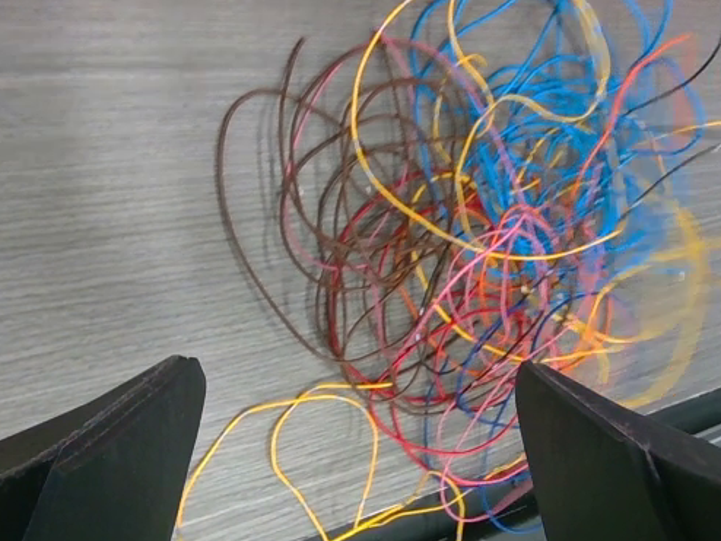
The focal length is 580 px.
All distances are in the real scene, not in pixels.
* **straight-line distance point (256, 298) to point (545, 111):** 18.5 cm.
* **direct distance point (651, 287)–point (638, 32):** 16.1 cm.
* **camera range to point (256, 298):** 26.0 cm.
